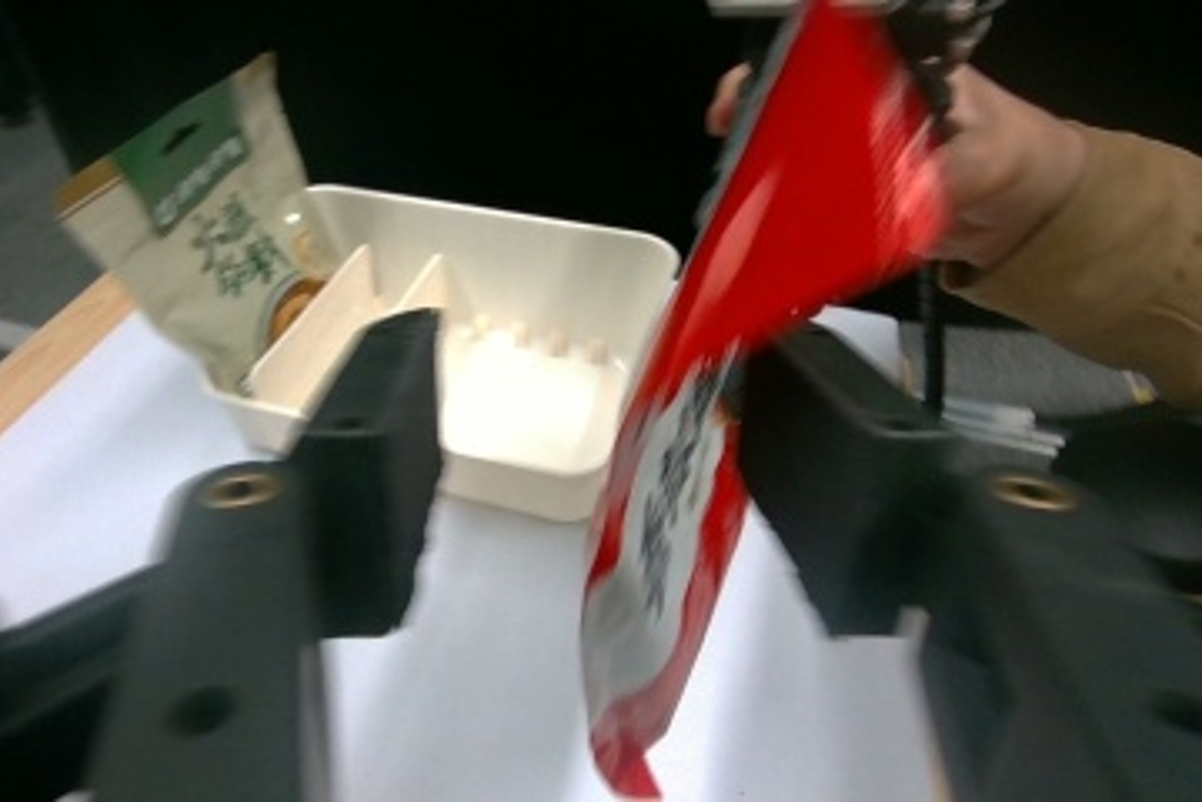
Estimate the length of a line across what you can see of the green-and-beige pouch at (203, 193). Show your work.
Real size ≈ 12.0 cm
Endpoints: (155, 120), (288, 320)
Apparent size = √((288 - 155)² + (320 - 120)²) = 240 px
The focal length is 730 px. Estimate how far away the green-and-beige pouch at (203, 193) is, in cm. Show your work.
Depth = focal length × real size / apparent size = 730 × 12.0 / 240 = 36.5 cm
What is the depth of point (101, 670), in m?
0.067
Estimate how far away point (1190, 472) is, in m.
0.365
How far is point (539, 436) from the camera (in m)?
0.415
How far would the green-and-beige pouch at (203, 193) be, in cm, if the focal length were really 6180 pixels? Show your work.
Depth = focal length × real size / apparent size = 6180 × 12.0 / 240 = 309.0 cm
